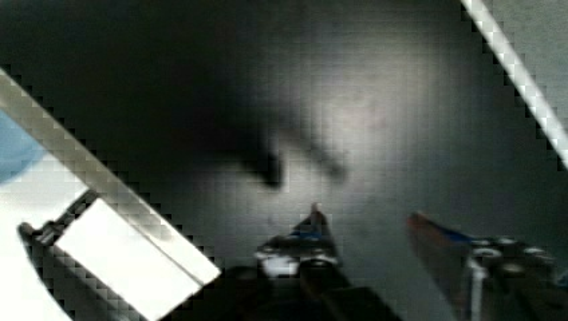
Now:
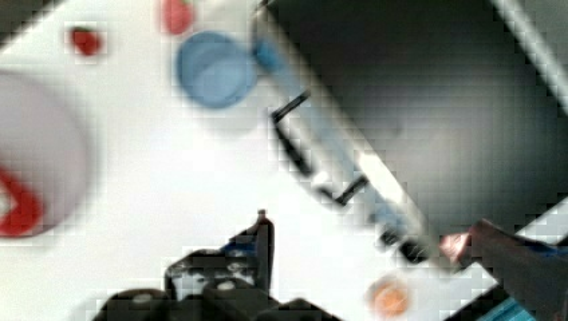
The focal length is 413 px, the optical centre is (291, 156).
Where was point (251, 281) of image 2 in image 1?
on the gripper
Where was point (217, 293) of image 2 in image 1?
on the gripper
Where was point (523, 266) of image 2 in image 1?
on the gripper
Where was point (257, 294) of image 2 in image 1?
on the gripper
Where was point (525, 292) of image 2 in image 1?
on the gripper
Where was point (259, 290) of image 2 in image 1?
on the gripper
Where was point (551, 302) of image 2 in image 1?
on the gripper
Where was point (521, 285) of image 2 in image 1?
on the gripper
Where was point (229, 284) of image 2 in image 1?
on the gripper
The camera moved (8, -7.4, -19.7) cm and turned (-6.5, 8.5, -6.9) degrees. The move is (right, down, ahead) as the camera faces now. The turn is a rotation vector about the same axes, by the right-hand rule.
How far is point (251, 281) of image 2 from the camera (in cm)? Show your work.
Match in image 1: it moves with the camera, so can't triangulate
Estimated depth ≈ 11.0 cm
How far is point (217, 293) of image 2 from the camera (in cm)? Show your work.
Match in image 1: it moves with the camera, so can't triangulate
Estimated depth ≈ 9.9 cm
